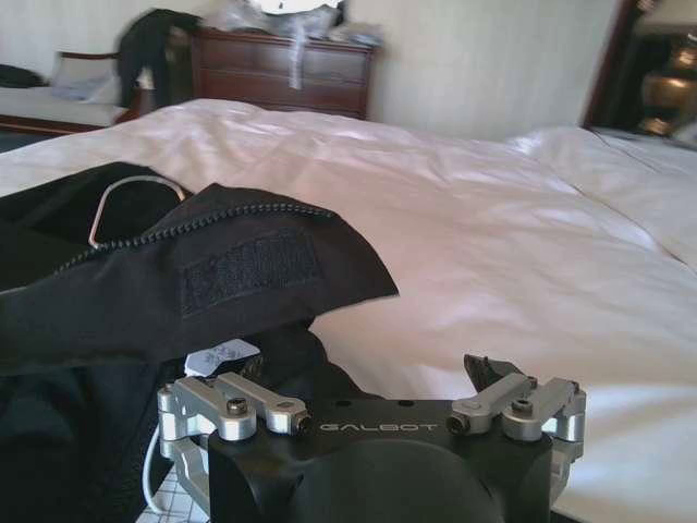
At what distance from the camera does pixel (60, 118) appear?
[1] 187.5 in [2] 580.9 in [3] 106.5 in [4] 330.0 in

[3] 106.5 in

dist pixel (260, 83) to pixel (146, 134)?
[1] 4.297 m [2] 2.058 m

[2] 2.058 m

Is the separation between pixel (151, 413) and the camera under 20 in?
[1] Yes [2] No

[1] Yes

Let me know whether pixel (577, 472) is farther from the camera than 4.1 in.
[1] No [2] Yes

[2] Yes

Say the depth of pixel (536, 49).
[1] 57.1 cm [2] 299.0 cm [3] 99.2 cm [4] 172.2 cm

[2] 299.0 cm

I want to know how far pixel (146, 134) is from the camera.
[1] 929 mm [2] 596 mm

[1] 929 mm

